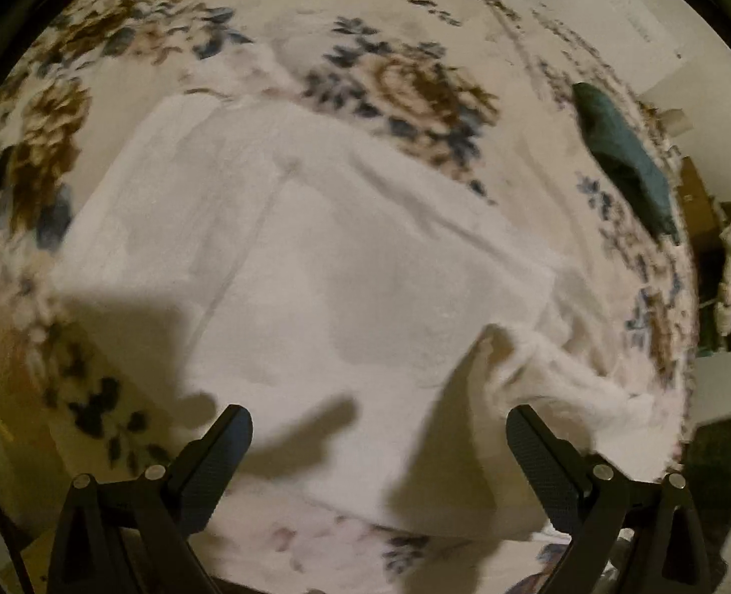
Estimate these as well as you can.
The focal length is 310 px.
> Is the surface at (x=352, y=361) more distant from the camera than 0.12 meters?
Yes.
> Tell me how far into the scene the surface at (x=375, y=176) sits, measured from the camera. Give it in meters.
Approx. 0.182 meters.
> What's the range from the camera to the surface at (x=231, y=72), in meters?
Approx. 0.168 meters.
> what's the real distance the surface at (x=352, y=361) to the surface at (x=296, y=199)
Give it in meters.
Approx. 0.098 meters.
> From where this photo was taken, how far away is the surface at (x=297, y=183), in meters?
Approx. 0.170 meters.
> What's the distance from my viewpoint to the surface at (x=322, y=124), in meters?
Approx. 0.177 meters.
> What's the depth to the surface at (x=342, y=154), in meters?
Approx. 0.178 meters.
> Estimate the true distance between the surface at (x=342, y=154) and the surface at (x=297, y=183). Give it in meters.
Approx. 0.035 meters.
